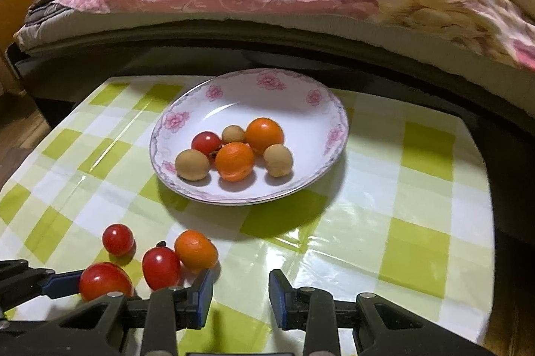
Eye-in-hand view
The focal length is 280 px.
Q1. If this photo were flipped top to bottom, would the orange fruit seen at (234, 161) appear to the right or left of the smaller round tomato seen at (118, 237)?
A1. right

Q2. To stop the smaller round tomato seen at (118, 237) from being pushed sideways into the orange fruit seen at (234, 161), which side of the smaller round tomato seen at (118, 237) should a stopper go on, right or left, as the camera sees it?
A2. right

